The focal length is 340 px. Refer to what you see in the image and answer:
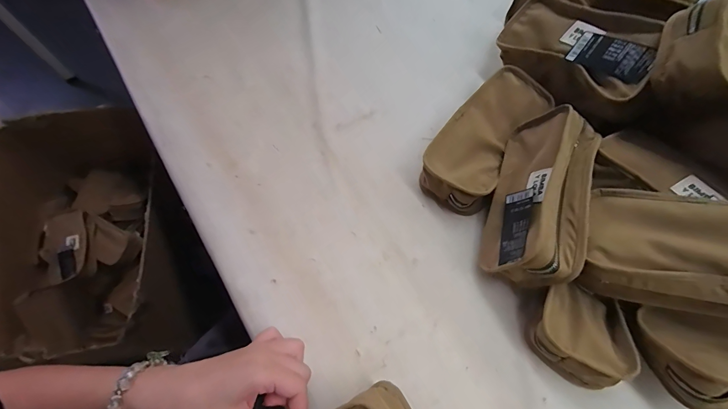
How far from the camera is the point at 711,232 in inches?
11.01

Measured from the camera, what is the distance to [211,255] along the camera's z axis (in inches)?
15.65

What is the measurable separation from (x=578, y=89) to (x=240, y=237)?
1.425 feet

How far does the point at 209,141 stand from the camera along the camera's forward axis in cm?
47.9

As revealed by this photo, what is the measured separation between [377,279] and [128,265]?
0.846m

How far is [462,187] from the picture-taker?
37.4cm

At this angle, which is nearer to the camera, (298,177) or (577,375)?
(577,375)

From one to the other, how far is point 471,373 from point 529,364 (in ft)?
0.194

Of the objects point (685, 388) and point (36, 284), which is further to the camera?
point (36, 284)

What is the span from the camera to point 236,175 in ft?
1.475

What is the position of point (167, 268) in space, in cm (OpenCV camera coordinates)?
(-43.4, 14.1, 74.9)

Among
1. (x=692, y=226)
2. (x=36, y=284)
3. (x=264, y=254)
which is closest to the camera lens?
(x=692, y=226)

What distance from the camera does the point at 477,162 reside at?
0.395 metres

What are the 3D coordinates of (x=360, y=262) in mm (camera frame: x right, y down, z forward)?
(-4, 66, 388)

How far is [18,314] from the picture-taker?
87.7cm

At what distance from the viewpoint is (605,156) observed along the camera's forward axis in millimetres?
354

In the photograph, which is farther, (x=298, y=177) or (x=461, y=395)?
(x=298, y=177)

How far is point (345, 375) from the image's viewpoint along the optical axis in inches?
13.18

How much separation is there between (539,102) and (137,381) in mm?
511

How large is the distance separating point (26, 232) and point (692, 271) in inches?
54.42

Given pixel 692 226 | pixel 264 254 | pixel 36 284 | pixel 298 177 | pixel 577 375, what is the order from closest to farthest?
pixel 692 226
pixel 577 375
pixel 264 254
pixel 298 177
pixel 36 284

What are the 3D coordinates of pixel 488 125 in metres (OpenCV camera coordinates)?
(0.152, -0.096, 0.414)

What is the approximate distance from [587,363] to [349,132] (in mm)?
363
